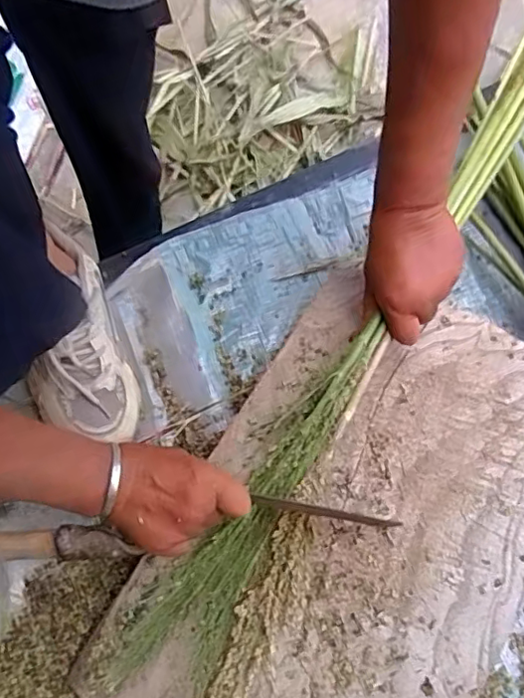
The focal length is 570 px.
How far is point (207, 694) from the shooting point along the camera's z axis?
418mm

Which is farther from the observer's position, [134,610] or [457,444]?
[457,444]

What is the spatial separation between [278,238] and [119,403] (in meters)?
0.25

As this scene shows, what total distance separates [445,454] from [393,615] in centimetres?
15.3

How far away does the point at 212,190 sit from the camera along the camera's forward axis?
1263mm

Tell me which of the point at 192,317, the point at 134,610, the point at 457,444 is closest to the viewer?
the point at 134,610

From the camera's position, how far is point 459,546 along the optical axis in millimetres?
481

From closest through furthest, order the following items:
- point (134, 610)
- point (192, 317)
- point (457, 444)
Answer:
1. point (134, 610)
2. point (457, 444)
3. point (192, 317)

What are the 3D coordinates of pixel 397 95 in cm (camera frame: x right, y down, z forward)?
(9.4, -16.8, 44.1)

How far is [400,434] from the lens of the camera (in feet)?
1.71

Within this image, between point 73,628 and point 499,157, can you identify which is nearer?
point 73,628

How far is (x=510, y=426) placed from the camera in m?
0.52

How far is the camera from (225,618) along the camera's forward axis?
0.44m

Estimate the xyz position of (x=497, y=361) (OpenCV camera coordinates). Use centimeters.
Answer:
(22.2, 1.8, 54.7)

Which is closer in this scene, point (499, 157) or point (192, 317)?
point (499, 157)

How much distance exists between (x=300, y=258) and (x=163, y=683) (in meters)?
0.44

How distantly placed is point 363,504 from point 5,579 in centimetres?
34.2

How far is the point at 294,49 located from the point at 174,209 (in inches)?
18.26

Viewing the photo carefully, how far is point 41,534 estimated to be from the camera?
42.2 centimetres

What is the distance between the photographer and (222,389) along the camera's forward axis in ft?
1.90

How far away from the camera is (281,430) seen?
1.691 feet

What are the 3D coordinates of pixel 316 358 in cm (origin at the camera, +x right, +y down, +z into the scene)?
(5.2, 1.5, 54.9)

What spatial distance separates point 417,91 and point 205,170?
0.89 meters
